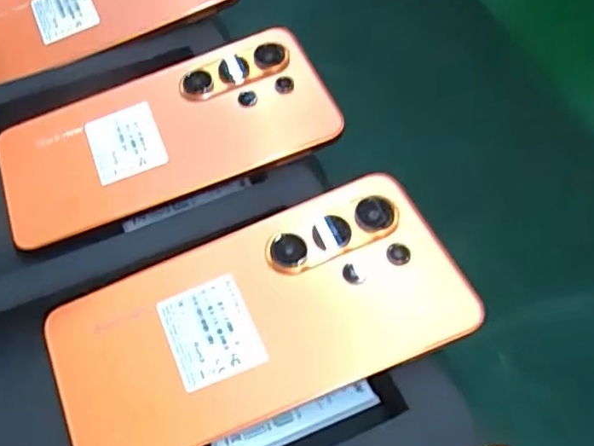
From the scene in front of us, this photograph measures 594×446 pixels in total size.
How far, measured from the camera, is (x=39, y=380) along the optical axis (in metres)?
0.237

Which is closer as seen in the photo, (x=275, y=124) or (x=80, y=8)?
(x=275, y=124)

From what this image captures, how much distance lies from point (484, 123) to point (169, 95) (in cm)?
18.8

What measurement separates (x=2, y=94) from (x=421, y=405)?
251 mm

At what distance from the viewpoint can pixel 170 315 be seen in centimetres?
24.4

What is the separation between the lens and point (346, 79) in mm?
413

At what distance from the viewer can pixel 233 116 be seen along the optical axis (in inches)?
11.44

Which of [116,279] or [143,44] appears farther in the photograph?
[143,44]

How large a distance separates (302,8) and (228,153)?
0.206 meters

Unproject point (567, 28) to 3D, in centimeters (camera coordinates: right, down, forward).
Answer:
(62.6, -47.9, 158.6)

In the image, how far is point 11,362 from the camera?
23.5 cm

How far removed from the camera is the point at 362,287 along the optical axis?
10.01 inches

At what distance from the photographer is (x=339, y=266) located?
0.257 metres

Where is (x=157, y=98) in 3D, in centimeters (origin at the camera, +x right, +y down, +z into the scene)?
(-7.5, -6.6, 29.4)

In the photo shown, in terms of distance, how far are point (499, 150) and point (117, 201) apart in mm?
222

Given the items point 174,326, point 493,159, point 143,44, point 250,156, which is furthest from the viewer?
point 493,159

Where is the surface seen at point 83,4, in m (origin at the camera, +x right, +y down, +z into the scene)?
(-0.128, -0.132, 0.322)

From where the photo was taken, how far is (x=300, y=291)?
0.253 metres

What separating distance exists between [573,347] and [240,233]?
0.533 ft

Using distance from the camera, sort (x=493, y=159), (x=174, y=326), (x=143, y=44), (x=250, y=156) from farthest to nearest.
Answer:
(x=493, y=159) > (x=143, y=44) > (x=250, y=156) > (x=174, y=326)

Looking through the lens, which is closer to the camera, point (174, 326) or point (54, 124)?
point (174, 326)

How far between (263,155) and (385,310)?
3.49 inches

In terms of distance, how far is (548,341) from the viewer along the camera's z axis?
304mm
